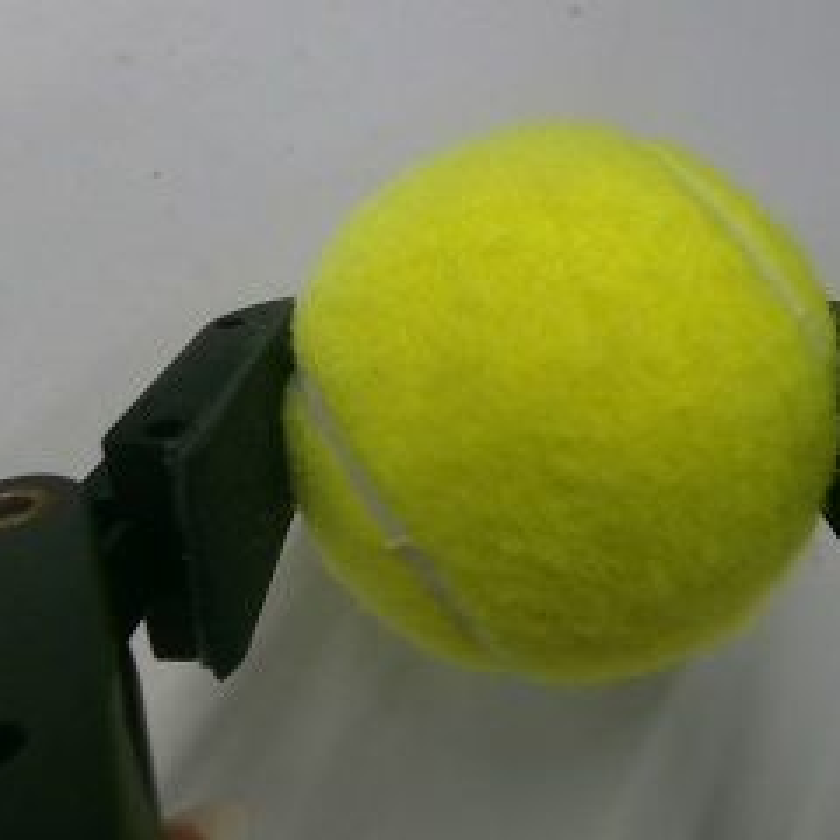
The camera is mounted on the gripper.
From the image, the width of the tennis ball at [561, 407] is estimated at 3 in.
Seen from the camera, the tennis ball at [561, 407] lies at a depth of 3 in.
